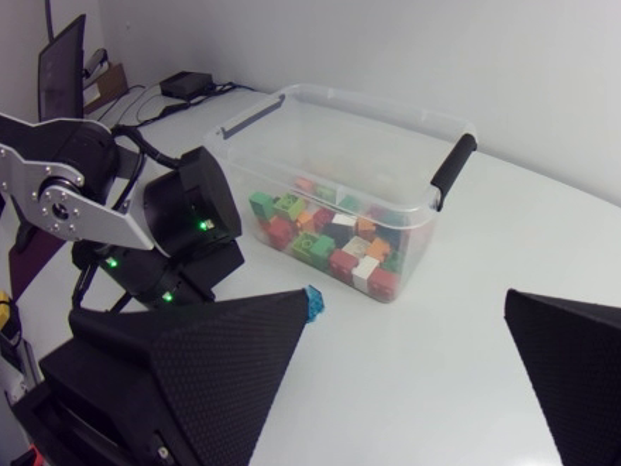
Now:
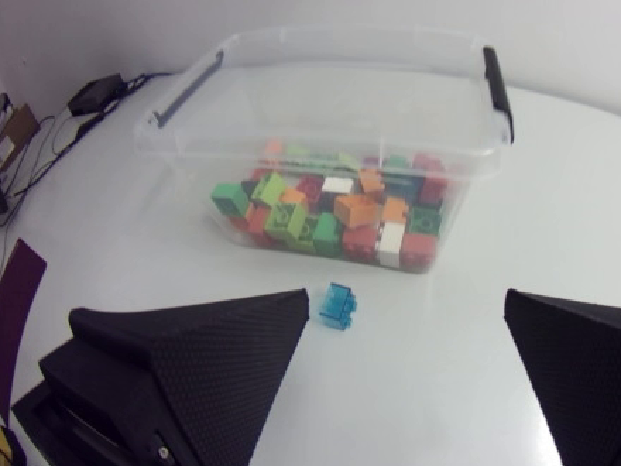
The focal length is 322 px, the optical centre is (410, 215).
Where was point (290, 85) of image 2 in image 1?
[330, 133]
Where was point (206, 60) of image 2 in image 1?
[271, 98]
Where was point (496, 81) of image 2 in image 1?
[453, 162]
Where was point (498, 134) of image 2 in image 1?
[430, 201]
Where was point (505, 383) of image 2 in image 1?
[417, 408]
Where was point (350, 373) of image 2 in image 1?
[302, 356]
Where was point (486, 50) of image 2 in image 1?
[465, 136]
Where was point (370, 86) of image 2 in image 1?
[387, 149]
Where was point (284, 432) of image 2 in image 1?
hidden
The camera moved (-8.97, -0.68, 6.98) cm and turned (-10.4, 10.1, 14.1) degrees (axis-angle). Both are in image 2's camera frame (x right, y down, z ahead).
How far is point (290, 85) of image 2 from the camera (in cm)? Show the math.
Match in image 1: (330, 133)
Lens distortion: too large to triangulate
Depth by eye ≈ 32.2 cm
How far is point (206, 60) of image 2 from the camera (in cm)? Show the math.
Match in image 1: (271, 98)
Lens distortion: too large to triangulate
Depth by eye ≈ 25.5 cm
